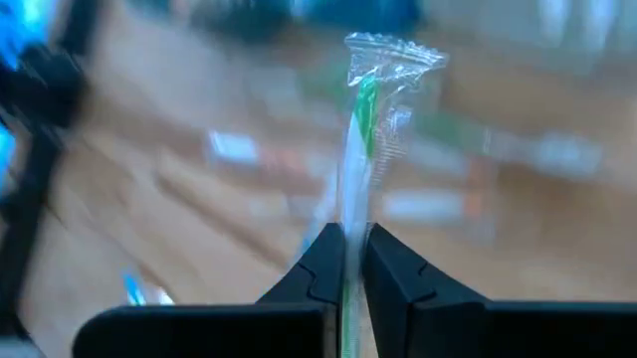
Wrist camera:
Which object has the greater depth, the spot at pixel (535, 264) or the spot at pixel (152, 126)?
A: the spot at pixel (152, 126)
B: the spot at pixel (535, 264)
A

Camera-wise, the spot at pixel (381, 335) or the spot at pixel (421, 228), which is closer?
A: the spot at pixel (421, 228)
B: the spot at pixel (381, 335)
B

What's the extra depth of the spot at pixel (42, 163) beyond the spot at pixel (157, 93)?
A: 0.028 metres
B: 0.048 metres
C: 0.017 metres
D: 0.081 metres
D

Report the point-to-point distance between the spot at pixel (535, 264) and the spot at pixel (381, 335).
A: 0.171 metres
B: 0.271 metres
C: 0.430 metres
A

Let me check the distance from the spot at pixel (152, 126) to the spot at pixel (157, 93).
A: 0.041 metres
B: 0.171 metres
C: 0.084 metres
A

